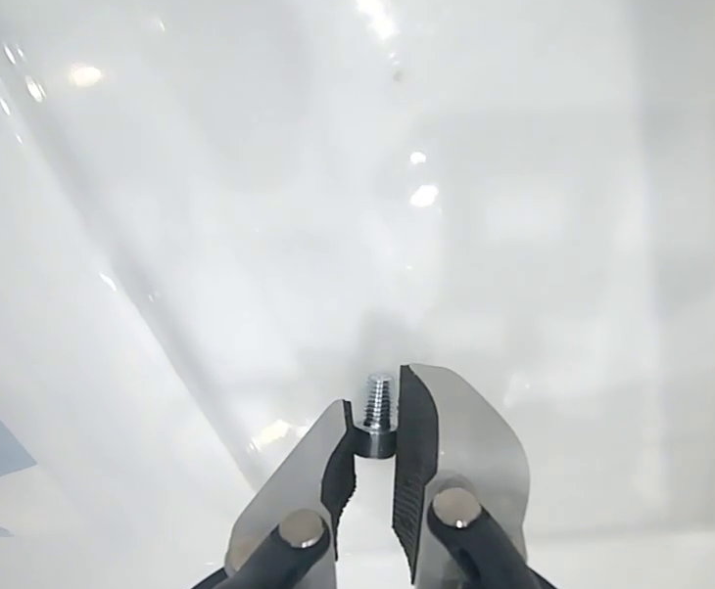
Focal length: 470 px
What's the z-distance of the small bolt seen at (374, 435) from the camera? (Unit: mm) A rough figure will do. 114 mm
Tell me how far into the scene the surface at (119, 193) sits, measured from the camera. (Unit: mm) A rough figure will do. 129 mm
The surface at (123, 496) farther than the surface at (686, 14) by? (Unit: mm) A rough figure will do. 96 mm
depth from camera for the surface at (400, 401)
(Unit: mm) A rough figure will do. 117 mm
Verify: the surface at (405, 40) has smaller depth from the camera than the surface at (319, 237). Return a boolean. true
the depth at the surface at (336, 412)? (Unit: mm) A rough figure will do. 117 mm
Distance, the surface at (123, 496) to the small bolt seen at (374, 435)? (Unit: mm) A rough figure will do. 128 mm
